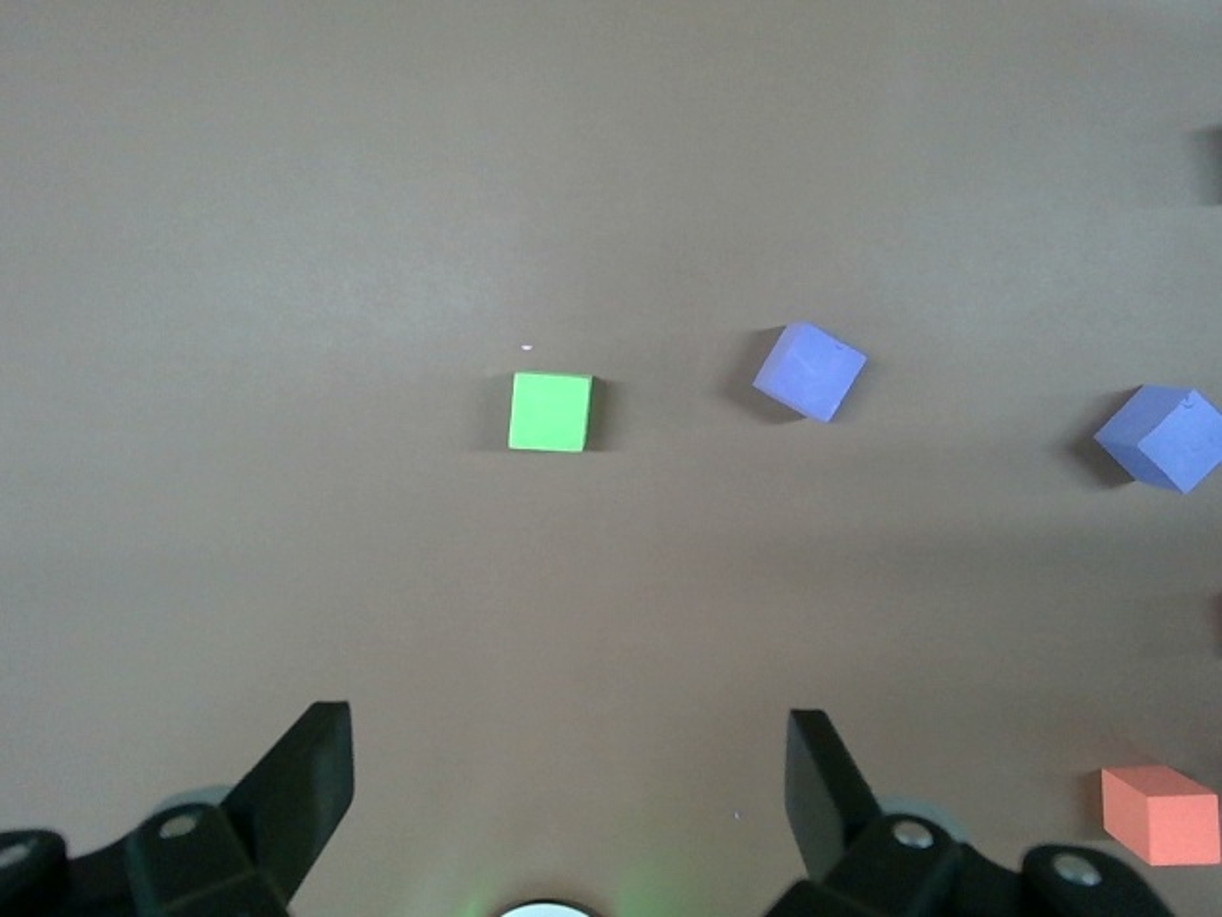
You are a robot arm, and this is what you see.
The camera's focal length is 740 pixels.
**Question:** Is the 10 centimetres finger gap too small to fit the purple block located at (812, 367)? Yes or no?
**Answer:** No

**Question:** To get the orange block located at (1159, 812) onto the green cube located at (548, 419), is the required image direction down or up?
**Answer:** Up

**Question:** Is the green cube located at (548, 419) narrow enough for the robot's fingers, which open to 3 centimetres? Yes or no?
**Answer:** No

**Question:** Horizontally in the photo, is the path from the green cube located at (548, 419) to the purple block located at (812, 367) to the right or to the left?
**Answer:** Right

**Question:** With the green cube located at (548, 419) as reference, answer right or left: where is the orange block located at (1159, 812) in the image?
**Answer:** Right

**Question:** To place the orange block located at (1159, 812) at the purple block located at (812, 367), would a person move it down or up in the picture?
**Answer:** Up

